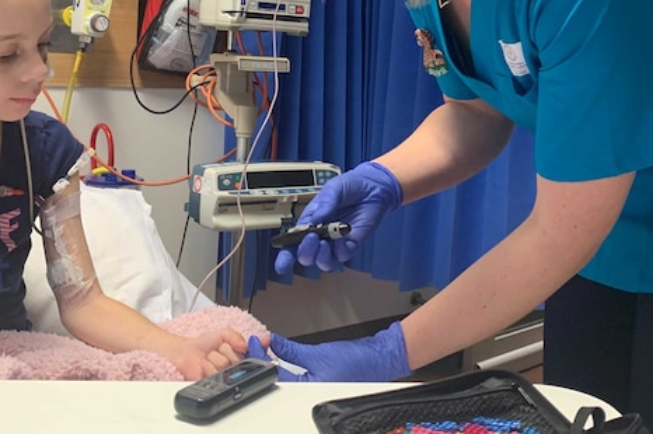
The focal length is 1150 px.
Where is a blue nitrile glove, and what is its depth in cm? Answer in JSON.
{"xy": [341, 357], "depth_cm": 103.6}
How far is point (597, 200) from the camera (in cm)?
99.7
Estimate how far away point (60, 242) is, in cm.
133.7
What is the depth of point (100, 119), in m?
1.941
